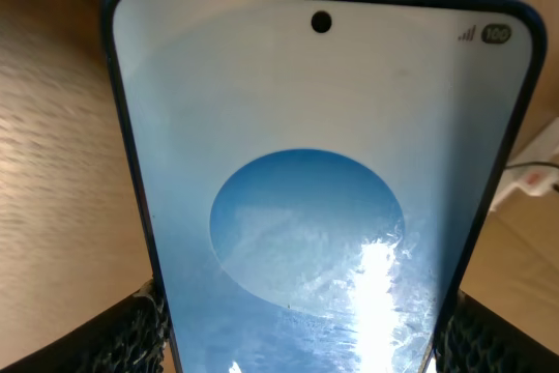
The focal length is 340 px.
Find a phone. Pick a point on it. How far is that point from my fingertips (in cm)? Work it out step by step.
Where the fingertips would meet: pixel (303, 306), depth ≈ 9.5 cm
Phone: pixel (321, 114), depth ≈ 6.2 cm
Ahead = object depth − fingertip depth = 6.2 − 9.5 = -3.3 cm
Right of the fingertips ≈ 0.4 cm
Down from the fingertips ≈ -4.7 cm
Straight-line distance = √(ahead² + right² + down²) = √((-3.3)² + 0.4² + (-4.7)²) = 5.8 cm
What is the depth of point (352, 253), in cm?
7.6
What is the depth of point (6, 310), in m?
0.132
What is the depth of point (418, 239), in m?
0.074
